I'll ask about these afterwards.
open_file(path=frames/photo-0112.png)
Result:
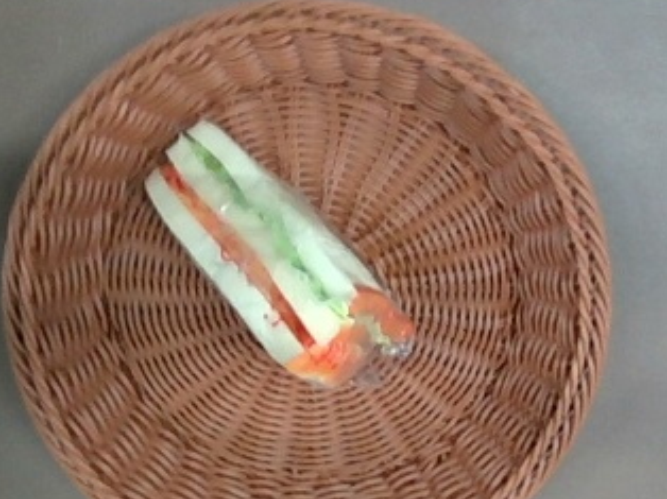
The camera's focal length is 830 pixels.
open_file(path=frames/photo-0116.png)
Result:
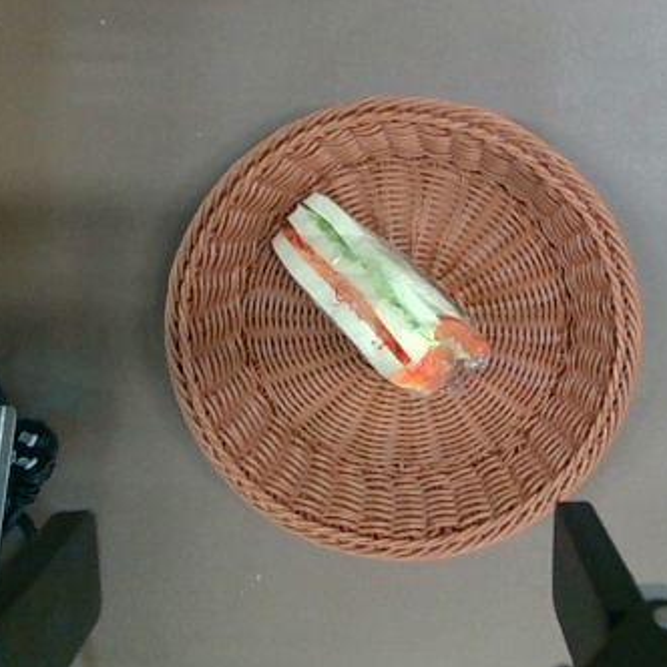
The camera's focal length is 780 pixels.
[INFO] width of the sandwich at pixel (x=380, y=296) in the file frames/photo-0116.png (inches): 2.1
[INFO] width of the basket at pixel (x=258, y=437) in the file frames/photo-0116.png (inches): 11.6
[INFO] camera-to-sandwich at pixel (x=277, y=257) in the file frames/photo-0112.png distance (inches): 13.7
